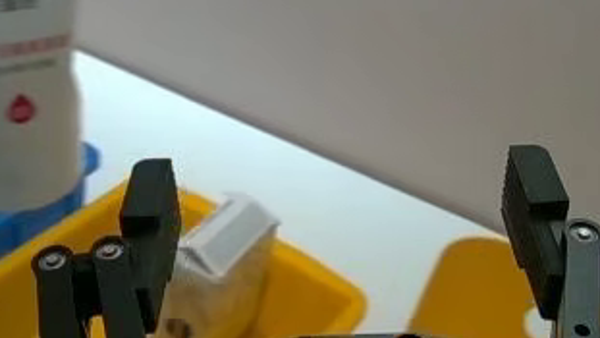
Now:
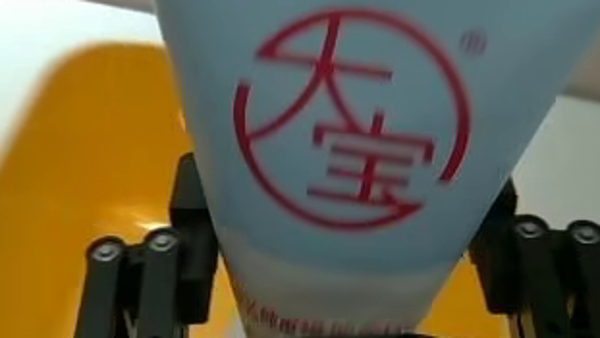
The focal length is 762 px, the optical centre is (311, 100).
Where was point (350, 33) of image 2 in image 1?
moved
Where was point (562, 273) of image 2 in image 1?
on the gripper
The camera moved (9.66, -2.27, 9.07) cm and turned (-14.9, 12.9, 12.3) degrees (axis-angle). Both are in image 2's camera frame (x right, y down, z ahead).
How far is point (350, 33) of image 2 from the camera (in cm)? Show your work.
Match in image 1: it moved, so can't triangulate
Estimated depth ≈ 11.3 cm
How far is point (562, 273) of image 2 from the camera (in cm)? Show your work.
Match in image 1: it moves with the camera, so can't triangulate
Estimated depth ≈ 15.5 cm
